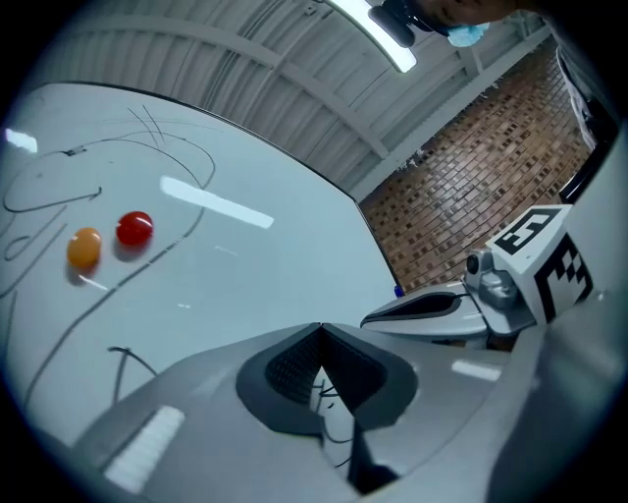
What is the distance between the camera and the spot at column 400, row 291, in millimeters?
308 mm

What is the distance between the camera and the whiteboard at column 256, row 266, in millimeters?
127 mm

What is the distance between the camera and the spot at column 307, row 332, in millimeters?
89 mm

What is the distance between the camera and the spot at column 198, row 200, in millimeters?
119 mm

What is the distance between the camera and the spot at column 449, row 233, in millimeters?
818 mm

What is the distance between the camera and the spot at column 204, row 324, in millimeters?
76 mm

